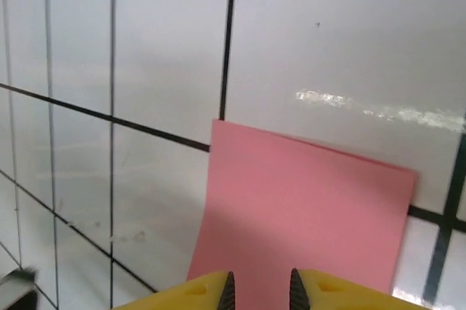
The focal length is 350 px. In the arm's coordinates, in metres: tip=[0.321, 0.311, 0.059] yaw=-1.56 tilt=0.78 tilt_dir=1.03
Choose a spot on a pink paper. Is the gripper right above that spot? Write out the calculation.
Pink paper: pixel (292, 204)
Where the gripper would land: (348, 241)
Error right in the picture ≈ -0.024 m
Error up in the picture ≈ 0.011 m
Picture right, in the arm's axes = (cos(yaw), sin(yaw)) = (cos(-1.56), sin(-1.56)) = (0.011, -1.000)
Picture up, in the arm's axes = (-sin(yaw), cos(yaw)) = (1.000, 0.011)
Move = error right * picture right + error up * picture up = -0.024 * (0.011, -1.000) + 0.011 * (1.000, 0.011) = (0.011, 0.024) m
New position = tip + move = (0.321, 0.311) + (0.011, 0.024) = (0.332, 0.335) m
Distance to move = sqrt(0.011^2 + 0.024^2) = 0.026 m
Lined up (within 0.02 m)? 0.026 >= 0.02, so no
